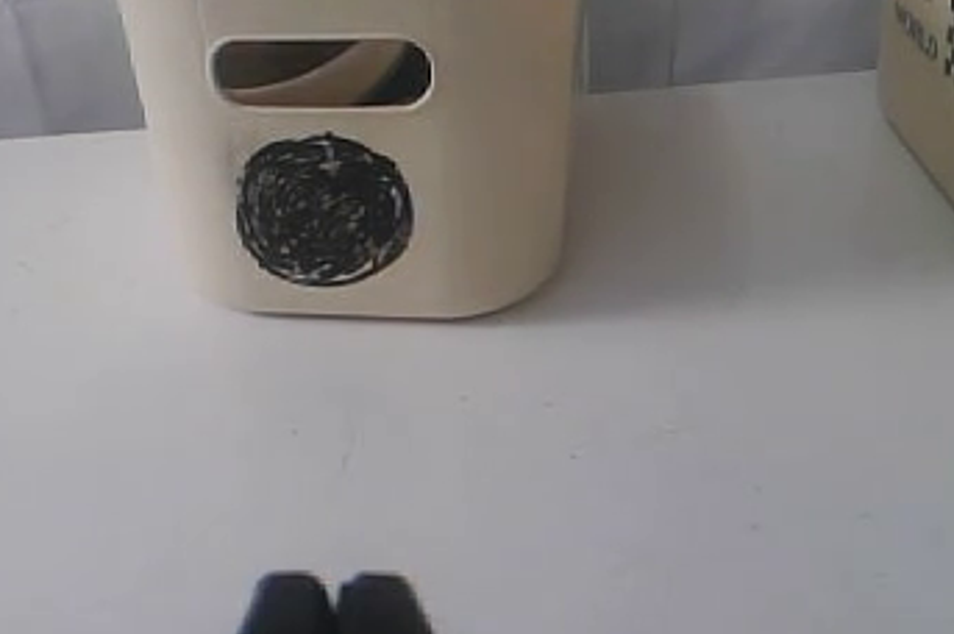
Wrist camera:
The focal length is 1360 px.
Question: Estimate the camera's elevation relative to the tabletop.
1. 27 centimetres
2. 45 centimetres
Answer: 1. 27 centimetres

